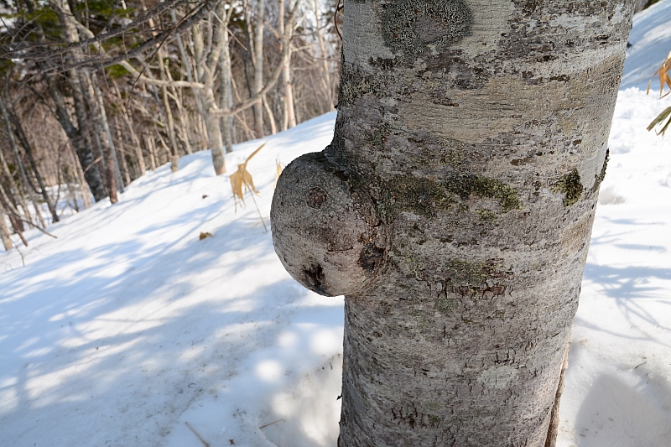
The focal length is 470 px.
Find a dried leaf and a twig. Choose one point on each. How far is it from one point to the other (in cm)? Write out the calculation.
Dried leaf: pixel (243, 180), depth ≈ 122.3 cm
Twig: pixel (259, 211), depth ≈ 127.8 cm
Gap in the image plane ≈ 8.5 cm
Depth gap = 127.8 − 122.3 = 5.5 cm
Total distance = √(gap in the image plane² + depth gap²) = √(8.5² + 5.5²) = 10.1 cm
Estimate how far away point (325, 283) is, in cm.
47.2
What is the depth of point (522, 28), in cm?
40.2
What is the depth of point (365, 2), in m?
0.435
